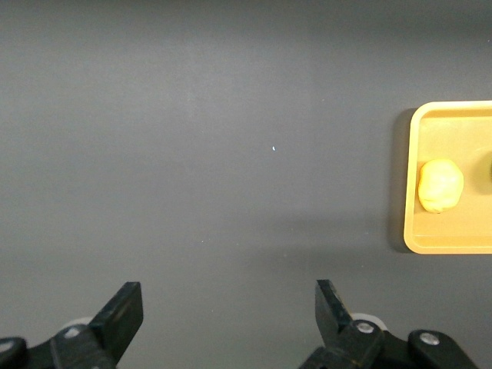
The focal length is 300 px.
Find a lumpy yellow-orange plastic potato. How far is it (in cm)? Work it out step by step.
Pixel: (441, 184)
Opposite edges: (441, 159), (441, 211)
Span in the image = 211 - 159 = 52 px
Physical span ≈ 8.7 cm
Depth = focal length * physical span / span in the image = 300 * 8.7 / 52 = 50.2 cm
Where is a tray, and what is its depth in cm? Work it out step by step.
Pixel: (453, 130)
Opposite edges: (447, 102), (447, 253)
Span in the image = 253 - 102 = 151 px
Physical span ≈ 26.1 cm
Depth = focal length * physical span / span in the image = 300 * 26.1 / 151 = 51.9 cm
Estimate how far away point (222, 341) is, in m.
0.60
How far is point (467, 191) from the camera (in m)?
0.53
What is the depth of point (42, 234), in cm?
58.5
